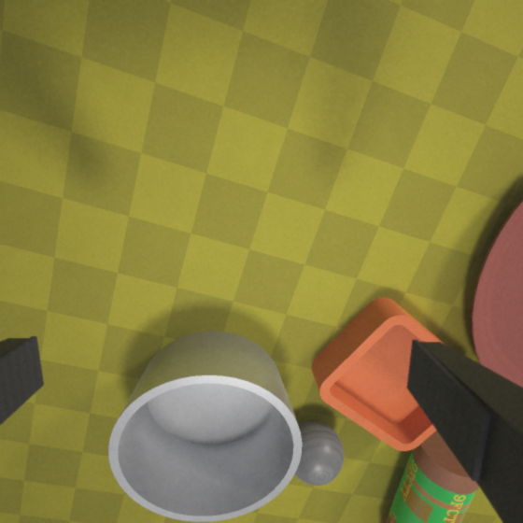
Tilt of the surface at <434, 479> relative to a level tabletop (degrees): 51
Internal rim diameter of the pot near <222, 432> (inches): 3.8
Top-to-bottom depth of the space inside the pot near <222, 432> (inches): 1.9
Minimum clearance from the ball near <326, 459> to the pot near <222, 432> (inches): 0.4
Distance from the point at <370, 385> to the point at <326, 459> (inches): 2.2
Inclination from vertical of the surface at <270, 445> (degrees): 6
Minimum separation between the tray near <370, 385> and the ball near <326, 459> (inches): 0.7
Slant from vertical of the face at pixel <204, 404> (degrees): 90
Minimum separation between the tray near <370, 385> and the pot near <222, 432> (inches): 0.8
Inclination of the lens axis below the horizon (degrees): 70
